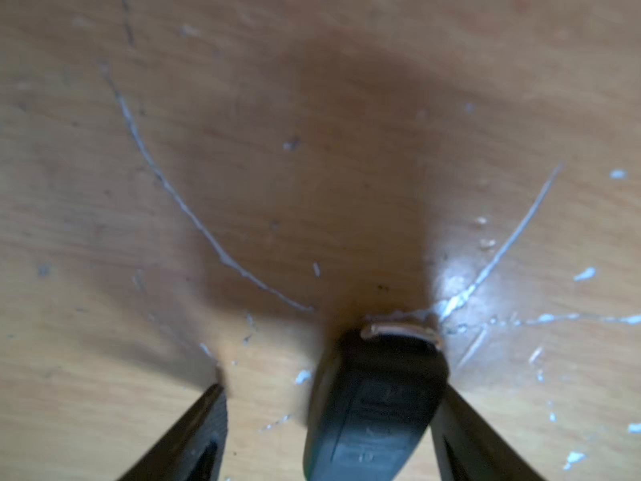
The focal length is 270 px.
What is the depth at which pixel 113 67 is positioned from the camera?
0.053 metres

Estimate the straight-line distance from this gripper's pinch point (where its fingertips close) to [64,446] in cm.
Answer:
11.6

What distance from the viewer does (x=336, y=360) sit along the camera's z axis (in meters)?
0.075

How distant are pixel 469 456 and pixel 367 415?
28mm

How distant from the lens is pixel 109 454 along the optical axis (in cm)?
11.6

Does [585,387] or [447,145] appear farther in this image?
[585,387]

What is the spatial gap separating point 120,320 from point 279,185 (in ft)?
0.212

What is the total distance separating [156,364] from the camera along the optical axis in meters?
0.090

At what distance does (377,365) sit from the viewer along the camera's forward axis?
69 millimetres

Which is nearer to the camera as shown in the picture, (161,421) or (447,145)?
(447,145)

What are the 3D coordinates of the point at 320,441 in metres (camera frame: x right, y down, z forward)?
(0.000, 0.057, 0.081)

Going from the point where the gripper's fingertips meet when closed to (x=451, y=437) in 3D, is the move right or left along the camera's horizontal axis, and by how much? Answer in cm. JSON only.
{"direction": "right", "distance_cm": 3.8}

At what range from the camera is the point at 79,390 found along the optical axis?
0.097m

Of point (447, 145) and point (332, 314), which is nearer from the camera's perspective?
point (447, 145)

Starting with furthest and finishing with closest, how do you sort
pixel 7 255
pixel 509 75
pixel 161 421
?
pixel 161 421
pixel 7 255
pixel 509 75

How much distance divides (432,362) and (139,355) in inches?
3.56

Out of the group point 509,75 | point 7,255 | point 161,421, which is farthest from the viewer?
point 161,421

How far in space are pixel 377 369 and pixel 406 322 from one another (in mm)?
16

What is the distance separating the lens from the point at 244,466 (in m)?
0.116

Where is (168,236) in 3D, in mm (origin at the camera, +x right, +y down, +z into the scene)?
(-39, -1, 69)

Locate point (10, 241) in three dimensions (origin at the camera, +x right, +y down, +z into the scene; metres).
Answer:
(-0.081, 0.000, 0.071)

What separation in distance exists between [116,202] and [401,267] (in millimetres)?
72

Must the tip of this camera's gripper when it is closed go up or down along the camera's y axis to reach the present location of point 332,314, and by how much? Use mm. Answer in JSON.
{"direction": "up", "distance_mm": 31}

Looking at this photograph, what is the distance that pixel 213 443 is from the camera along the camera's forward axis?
0.085 m

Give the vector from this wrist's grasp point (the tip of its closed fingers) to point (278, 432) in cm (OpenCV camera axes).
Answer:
(-1.8, 1.8, 0.9)

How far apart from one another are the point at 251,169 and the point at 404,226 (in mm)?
38

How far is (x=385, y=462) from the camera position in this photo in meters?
0.081
